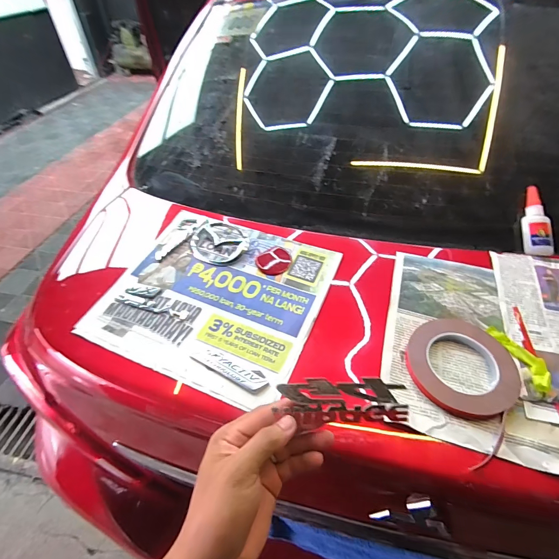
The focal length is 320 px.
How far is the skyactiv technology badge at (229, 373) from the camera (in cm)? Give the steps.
Opposite edges: (196, 352), (262, 389)
Physical size ≈ 9.4 cm
Apparent size = √((262 - 196)² + (389 - 352)²) = 76 px
Depth = focal length · physical size / apparent size = 320 · 9.4 / 76 = 39.6 cm
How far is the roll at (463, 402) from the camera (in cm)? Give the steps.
Opposite edges: (407, 369), (519, 370)
Physical size ≈ 13.4 cm
Apparent size = √((519 - 407)² + (370 - 369)²) = 112 px
Depth = focal length · physical size / apparent size = 320 · 13.4 / 112 = 38.3 cm
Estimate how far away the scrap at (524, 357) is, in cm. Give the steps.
Opposite edges: (492, 326), (549, 396)
Physical size ≈ 11.0 cm
Apparent size = √((549 - 492)² + (396 - 326)²) = 90 px
Depth = focal length · physical size / apparent size = 320 · 11.0 / 90 = 39.1 cm
